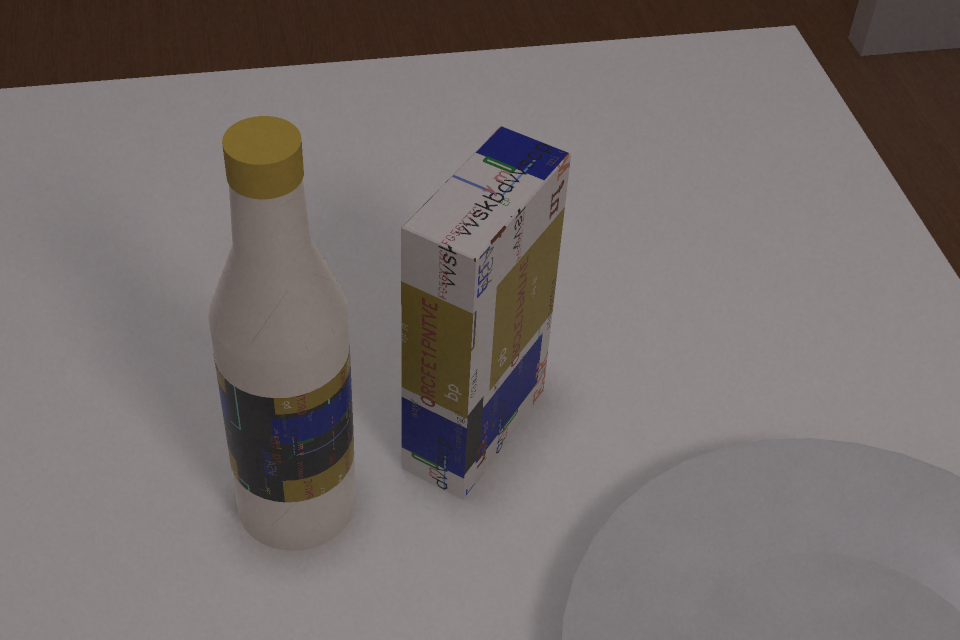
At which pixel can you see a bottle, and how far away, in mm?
(281, 349), 542 mm

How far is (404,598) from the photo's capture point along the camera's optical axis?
24.67 inches

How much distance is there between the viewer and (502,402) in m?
0.661

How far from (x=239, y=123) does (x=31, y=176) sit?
379mm

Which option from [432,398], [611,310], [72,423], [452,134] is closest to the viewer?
[432,398]

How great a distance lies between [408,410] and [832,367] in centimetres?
25.7

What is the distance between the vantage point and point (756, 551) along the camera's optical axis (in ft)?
2.124

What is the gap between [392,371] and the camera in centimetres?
72.8

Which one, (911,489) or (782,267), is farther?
(782,267)

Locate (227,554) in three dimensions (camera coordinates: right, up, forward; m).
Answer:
(-0.124, -0.115, 0.640)

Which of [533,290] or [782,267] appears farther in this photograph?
[782,267]

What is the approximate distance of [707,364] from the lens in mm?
742

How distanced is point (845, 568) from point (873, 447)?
0.068 metres

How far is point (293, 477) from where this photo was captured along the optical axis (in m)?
0.601

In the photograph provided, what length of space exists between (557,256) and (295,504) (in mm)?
175

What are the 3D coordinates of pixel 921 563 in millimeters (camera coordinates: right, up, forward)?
(218, -120, 645)

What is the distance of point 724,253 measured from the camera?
80.8 centimetres

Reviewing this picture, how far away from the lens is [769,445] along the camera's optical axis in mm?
671
